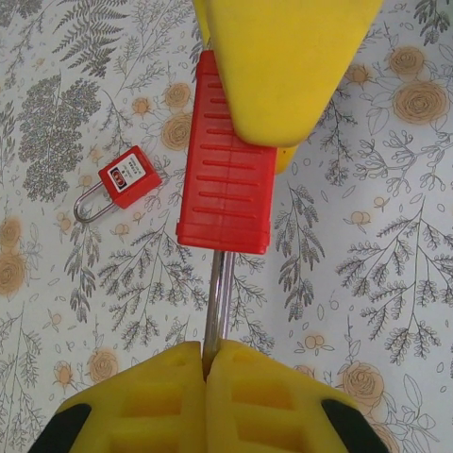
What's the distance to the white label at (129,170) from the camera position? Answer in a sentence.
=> The range from the camera to the white label at (129,170) is 32.9 cm.
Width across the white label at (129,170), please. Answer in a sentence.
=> The span of the white label at (129,170) from edge to edge is 3.0 cm.
